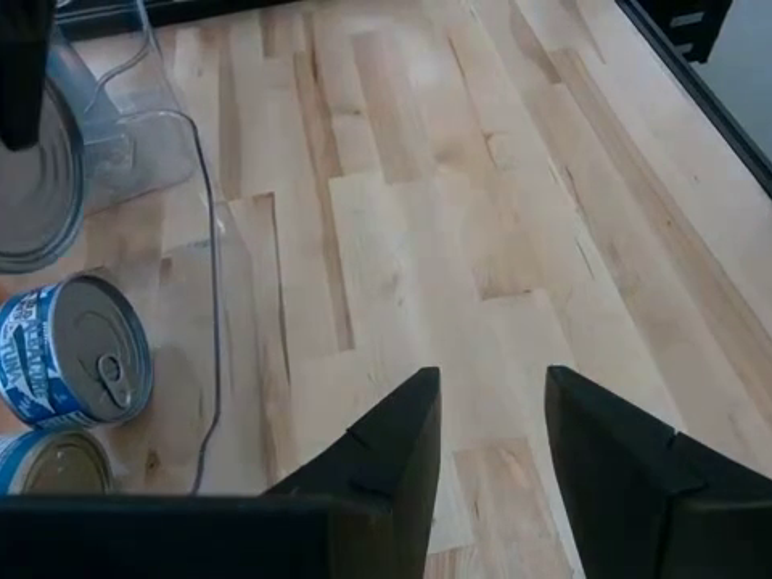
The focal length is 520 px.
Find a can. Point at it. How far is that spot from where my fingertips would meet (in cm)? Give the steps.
Where the fingertips would meet: pixel (496, 384), depth ≈ 11.0 cm
Can: pixel (66, 344), depth ≈ 26.0 cm
Ahead = object depth − fingertip depth = 26.0 − 11.0 = 15.0 cm
Right of the fingertips ≈ -20.3 cm
Down from the fingertips ≈ 0.7 cm
Straight-line distance = √(ahead² + right² + down²) = √(15.0² + (-20.3)² + 0.7²) = 25.3 cm
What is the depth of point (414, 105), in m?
0.46
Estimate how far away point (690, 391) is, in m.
0.31
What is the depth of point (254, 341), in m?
0.34
